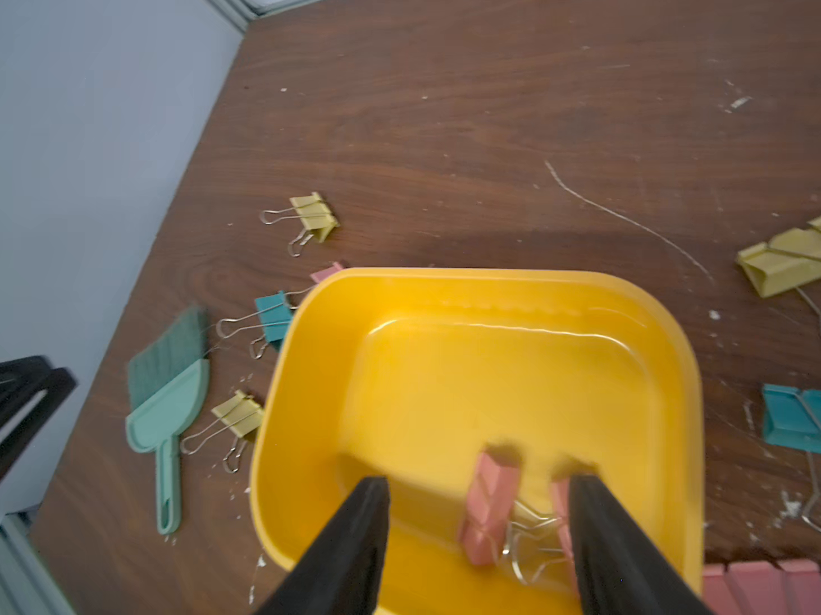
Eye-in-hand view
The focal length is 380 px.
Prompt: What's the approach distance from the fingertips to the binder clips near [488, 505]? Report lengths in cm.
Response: Approx. 8.1 cm.

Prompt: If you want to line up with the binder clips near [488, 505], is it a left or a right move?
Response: Right.

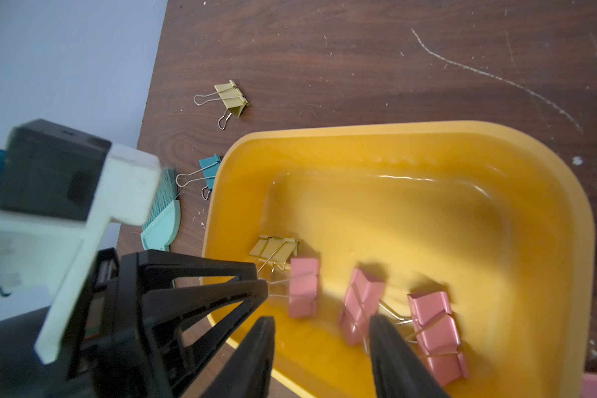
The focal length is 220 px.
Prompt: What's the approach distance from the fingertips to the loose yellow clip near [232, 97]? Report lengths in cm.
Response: Approx. 27.8 cm.

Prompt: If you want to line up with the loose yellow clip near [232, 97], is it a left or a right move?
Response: Left.

